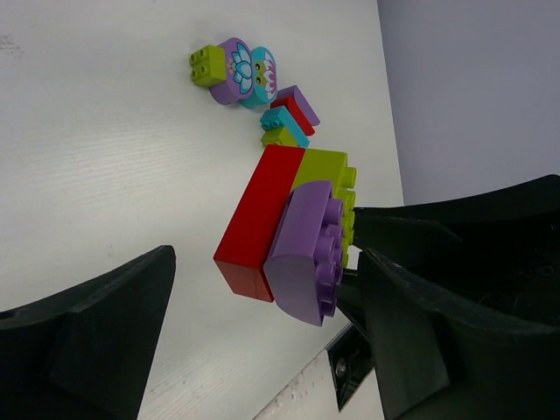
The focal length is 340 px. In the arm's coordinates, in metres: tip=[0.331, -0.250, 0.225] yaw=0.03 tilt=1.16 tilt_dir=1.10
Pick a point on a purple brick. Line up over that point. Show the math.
Purple brick: pixel (304, 262)
Going straight down, the gripper lands at: (263, 254)
Error right in the image ≈ -0.020 m (as if seen from straight overhead; perspective puts the point's pixel right of the landing spot)
Error up in the image ≈ 0.000 m
Image right, in the arm's axes = (cos(yaw), sin(yaw)) = (cos(0.03), sin(0.03)) = (1.000, 0.030)
Image up, in the arm's axes = (-sin(yaw), cos(yaw)) = (-0.030, 1.000)
Move = error right × image right + error up × image up = -0.020 × (1.000, 0.030) + 0.000 × (-0.030, 1.000) = (-0.020, -0.001) m
Goal = tip + move = (0.331, -0.250) + (-0.020, -0.001) = (0.311, -0.251) m
Distance to move = √((-0.020)² + (-0.001)²) = 0.02002 m
Lined up to begin with (within 0.02 m)? 0.02002 ≥ 0.02, so no
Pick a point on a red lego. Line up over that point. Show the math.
Red lego: pixel (241, 253)
Going straight down, the gripper lands at: (263, 254)
Error right in the image ≈ -0.025 m
Error up in the image ≈ 0.002 m
Image right, in the arm's axes = (cos(yaw), sin(yaw)) = (cos(0.03), sin(0.03)) = (1.000, 0.030)
Image up, in the arm's axes = (-sin(yaw), cos(yaw)) = (-0.030, 1.000)
Move = error right × image right + error up × image up = -0.025 × (1.000, 0.030) + 0.002 × (-0.030, 1.000) = (-0.025, 0.001) m
Goal = tip + move = (0.331, -0.250) + (-0.025, 0.001) = (0.306, -0.249) m
Distance to move = √((-0.025)² + 0.001²) = 0.025 m
Lined up to begin with (within 0.02 m)? 0.025 ≥ 0.02, so no
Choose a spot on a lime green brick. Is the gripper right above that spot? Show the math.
Lime green brick: pixel (208, 72)
Going straight down, the gripper lands at: (263, 254)
Error right in the image ≈ 0.088 m (as if seen from straight overhead; perspective puts the point's pixel left of the landing spot)
Error up in the image ≈ 0.167 m
Image right, in the arm's axes = (cos(yaw), sin(yaw)) = (cos(0.03), sin(0.03)) = (1.000, 0.030)
Image up, in the arm's axes = (-sin(yaw), cos(yaw)) = (-0.030, 1.000)
Move = error right × image right + error up × image up = 0.088 × (1.000, 0.030) + 0.167 × (-0.030, 1.000) = (0.083, 0.170) m
Goal = tip + move = (0.331, -0.250) + (0.083, 0.170) = (0.414, -0.080) m
Distance to move = √(0.083² + 0.170²) = 0.189 m
Lined up (within 0.02 m)? 0.189 ≥ 0.02, so no
